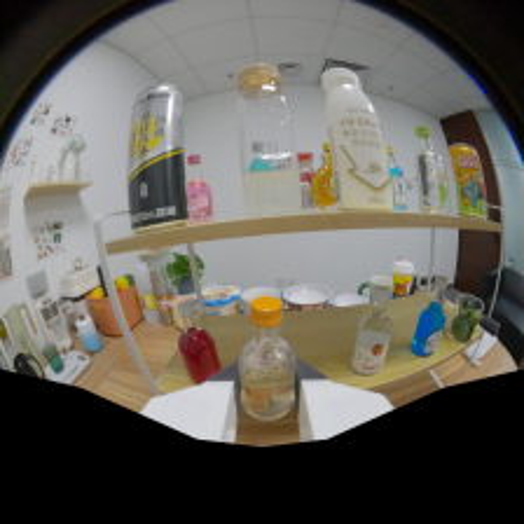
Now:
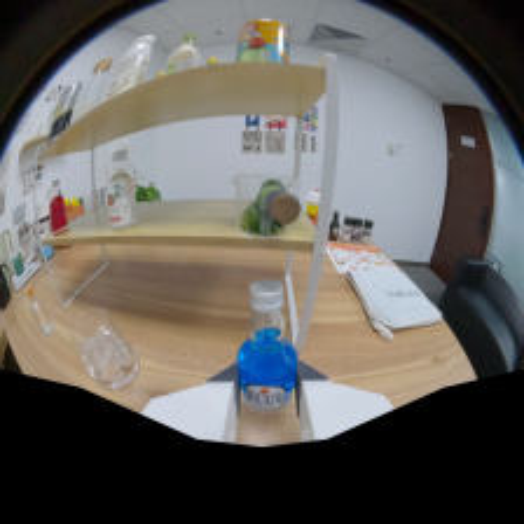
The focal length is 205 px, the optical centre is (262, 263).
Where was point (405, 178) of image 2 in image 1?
hidden
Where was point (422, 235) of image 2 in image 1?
[445, 259]
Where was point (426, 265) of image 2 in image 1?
[452, 285]
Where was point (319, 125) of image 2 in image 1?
hidden
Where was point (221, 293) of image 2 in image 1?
hidden
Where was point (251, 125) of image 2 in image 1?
hidden
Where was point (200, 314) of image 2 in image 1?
hidden
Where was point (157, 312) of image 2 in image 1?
hidden
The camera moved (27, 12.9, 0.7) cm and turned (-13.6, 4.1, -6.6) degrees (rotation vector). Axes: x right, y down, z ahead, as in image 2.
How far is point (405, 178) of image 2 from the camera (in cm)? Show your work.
Match in image 1: hidden, so can't triangulate
Depth ≈ 173.0 cm
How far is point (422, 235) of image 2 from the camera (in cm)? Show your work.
Match in image 1: (445, 259)
Lens distortion: too large to triangulate
Depth ≈ 203.1 cm
